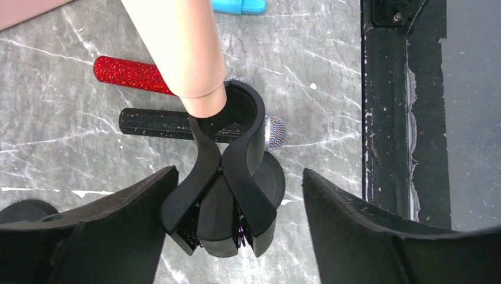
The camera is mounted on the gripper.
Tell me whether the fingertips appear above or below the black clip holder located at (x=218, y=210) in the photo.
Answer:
In the photo, the fingertips are above the black clip holder located at (x=218, y=210).
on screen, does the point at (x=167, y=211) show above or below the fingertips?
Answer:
The point at (x=167, y=211) appears below the fingertips in the image.
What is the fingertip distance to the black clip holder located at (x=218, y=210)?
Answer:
The gap is 3 cm.
